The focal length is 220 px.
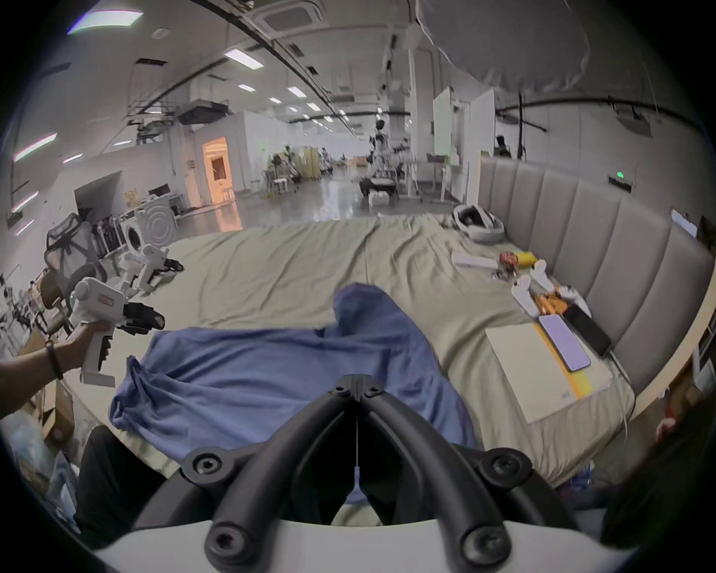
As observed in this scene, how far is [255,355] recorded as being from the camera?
36.3 centimetres

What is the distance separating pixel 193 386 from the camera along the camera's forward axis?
28.9 cm

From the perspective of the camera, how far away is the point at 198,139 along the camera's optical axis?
491.0 centimetres

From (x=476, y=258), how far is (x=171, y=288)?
41.85 inches

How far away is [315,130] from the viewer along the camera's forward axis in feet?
19.61

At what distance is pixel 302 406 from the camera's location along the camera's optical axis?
0.924ft

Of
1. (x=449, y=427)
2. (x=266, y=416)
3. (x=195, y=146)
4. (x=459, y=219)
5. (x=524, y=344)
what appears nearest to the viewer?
(x=449, y=427)

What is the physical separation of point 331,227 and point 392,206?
2682 millimetres

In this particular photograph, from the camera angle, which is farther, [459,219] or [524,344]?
[459,219]

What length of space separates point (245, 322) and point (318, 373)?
227mm

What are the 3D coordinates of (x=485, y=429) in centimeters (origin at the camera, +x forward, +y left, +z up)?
(23.0, -18.5, -20.5)

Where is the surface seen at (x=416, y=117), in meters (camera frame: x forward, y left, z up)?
(4.305, -1.510, 4.348)

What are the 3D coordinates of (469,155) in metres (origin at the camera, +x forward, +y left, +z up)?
(2.657, -1.722, 2.030)

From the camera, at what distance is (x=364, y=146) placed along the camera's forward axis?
615.7 cm

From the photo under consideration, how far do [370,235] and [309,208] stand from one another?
10.685 ft

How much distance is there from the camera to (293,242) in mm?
824

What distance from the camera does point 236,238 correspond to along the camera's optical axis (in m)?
0.96

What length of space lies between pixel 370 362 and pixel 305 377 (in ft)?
0.36

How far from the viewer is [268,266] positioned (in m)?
0.66

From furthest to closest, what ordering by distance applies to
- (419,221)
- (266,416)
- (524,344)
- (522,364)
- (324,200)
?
1. (324,200)
2. (419,221)
3. (524,344)
4. (522,364)
5. (266,416)

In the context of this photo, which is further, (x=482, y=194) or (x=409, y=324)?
(x=482, y=194)

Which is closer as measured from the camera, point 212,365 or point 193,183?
point 212,365

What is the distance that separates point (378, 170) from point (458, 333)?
4.17m
